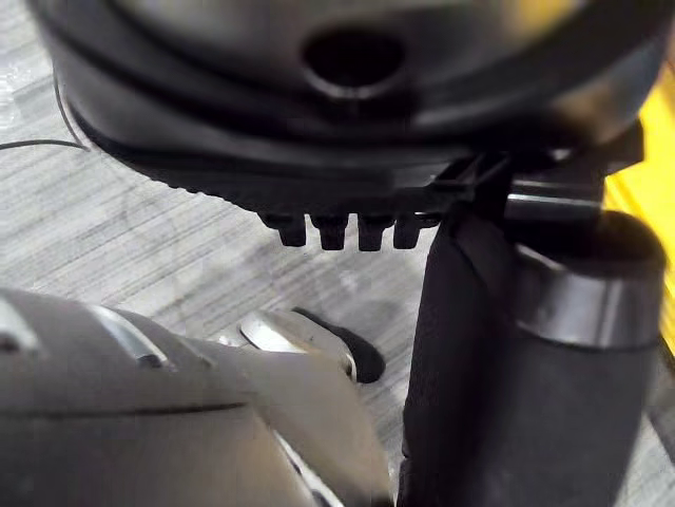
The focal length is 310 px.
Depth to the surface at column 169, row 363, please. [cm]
8.2
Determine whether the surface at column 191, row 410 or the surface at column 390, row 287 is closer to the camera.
surface at column 191, row 410
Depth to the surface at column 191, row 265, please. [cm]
56.6
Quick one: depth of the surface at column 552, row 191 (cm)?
4.9
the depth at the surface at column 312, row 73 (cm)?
4.0
